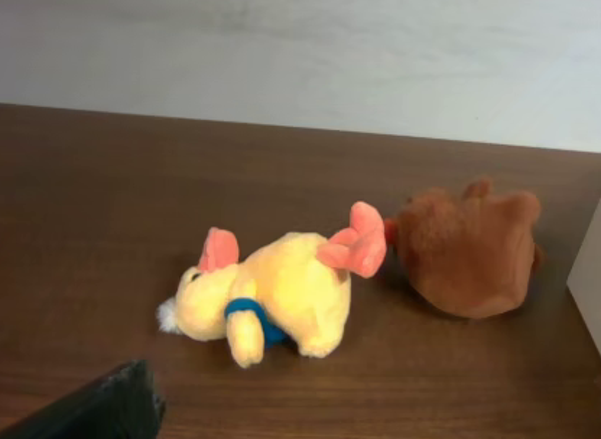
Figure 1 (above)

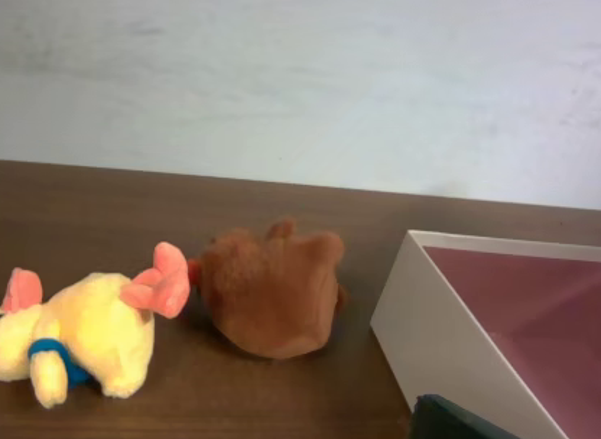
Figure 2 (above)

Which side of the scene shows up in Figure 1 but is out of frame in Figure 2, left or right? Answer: left
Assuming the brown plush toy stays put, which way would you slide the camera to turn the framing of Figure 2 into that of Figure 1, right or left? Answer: left
